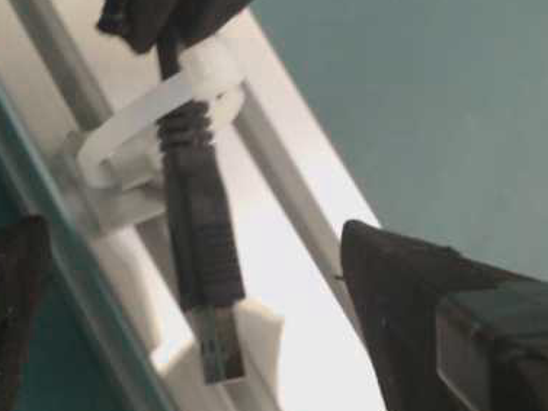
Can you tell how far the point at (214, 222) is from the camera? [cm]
Estimated at 14.0 cm.
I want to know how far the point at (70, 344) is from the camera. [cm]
Close to 18.0 cm.
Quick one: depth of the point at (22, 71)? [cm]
Estimated at 16.4 cm.
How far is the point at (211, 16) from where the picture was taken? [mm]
Estimated at 133 mm.
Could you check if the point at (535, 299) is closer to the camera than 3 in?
No
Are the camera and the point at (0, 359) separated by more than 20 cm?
No
